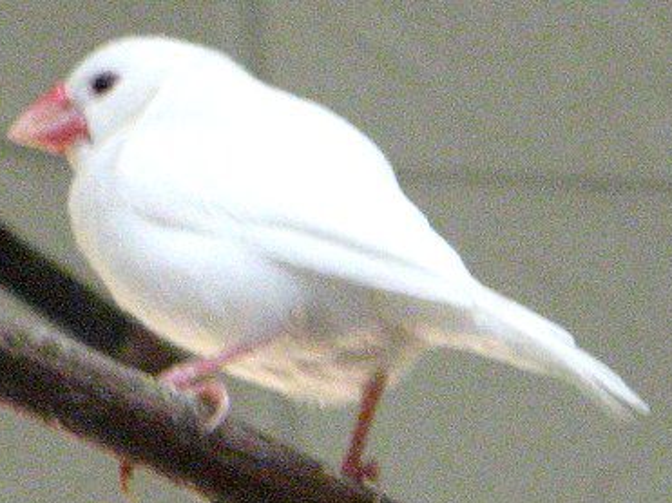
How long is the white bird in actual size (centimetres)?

13.2 centimetres.

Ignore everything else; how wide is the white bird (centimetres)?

6.0 centimetres.

